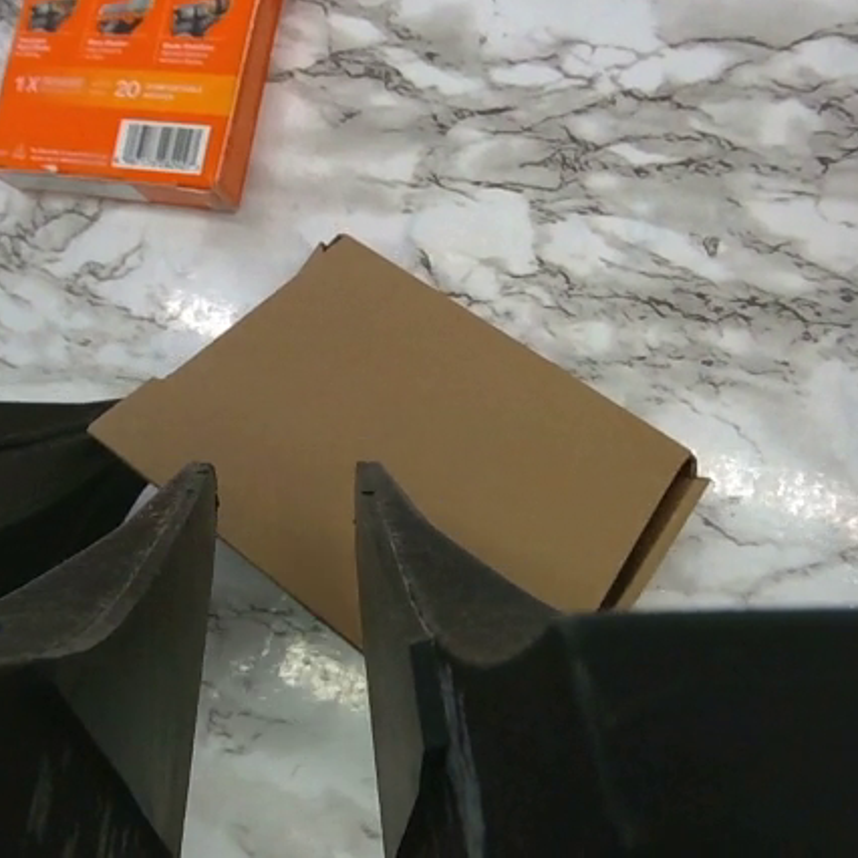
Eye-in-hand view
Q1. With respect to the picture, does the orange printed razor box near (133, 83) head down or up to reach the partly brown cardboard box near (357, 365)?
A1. Down.

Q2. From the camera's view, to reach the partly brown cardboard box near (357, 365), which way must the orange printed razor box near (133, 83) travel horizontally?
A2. Right.

